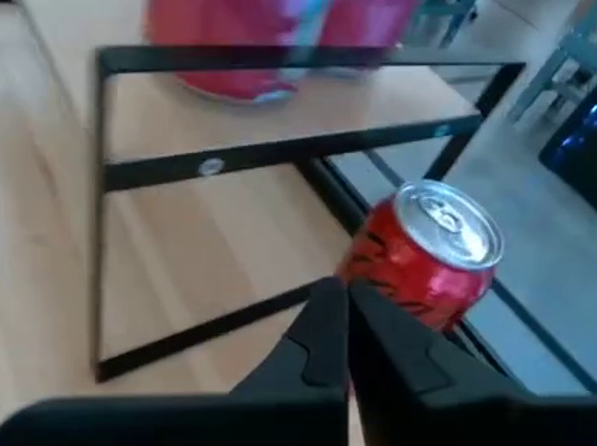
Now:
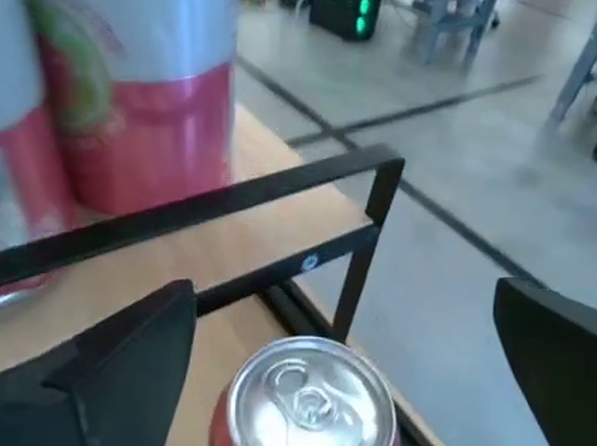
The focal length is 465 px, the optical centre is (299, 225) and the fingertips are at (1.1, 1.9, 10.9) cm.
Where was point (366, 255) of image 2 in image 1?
[461, 143]
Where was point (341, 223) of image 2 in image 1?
[460, 108]
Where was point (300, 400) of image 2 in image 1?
[442, 213]
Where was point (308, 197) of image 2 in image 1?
[435, 84]
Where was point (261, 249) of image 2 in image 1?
[409, 110]
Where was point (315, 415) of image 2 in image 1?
[452, 224]
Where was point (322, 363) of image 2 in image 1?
[451, 199]
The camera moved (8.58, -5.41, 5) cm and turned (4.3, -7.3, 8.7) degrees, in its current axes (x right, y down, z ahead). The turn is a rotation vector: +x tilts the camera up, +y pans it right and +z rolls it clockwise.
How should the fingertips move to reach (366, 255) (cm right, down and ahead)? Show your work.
Same point in image 1: (461, 143)
Lens distortion: small
Corrected for the turn = (461, 143) rotated by (-4.3, 7.3, -8.7) degrees = (516, 146)
Shift in x = 516 − 366 = 150 px
Pixels from centre = 516 − 299 = 217 px
Depth = (focal length × move right − pixels from centre × move ahead) / shift = (465 × 8.58 − 217 × 5) / 150 = (3989.7 − 1085) / 150 = 2904.7 / 150 = 19.4 cm
Right of the camera = (x − centre x) × depth / focal length = (366 − 299) × 19.4 / 465 = 2.8 cm
Down from the camera = (y − centre y) × depth / focal length = (255 − 225) × 19.4 / 465 = 1.3 cm
From the fingertips = (right, down, depth) − fingertips = (2.8, 1.3, 19.4) − (1.1, 1.9, 10.9) = (1.7, -0.6, 8.5) cm
Between the fingers? no
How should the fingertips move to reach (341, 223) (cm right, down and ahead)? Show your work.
Same point in image 1: (460, 108)
Lens distortion: small
Corrected for the turn = (460, 108) rotated by (-4.3, 7.3, -8.7) degrees = (508, 111)
Shift in x = 508 − 341 = 167 px
Pixels from centre = 508 − 299 = 209 px
Depth = (focal length × move right − pixels from centre × move ahead) / shift = (465 × 8.58 − 209 × 5) / 167 = (3989.7 − 1045) / 167 = 2944.7 / 167 = 17.6 cm
Right of the camera = (x − centre x) × depth / focal length = (341 − 299) × 17.6 / 465 = 1.6 cm
Down from the camera = (y − centre y) × depth / focal length = (223 − 225) × 17.6 / 465 = -0.1 cm
From the fingertips = (right, down, depth) − fingertips = (1.6, -0.1, 17.6) − (1.1, 1.9, 10.9) = (0.5, -2.0, 6.7) cm
Between the fingers? no
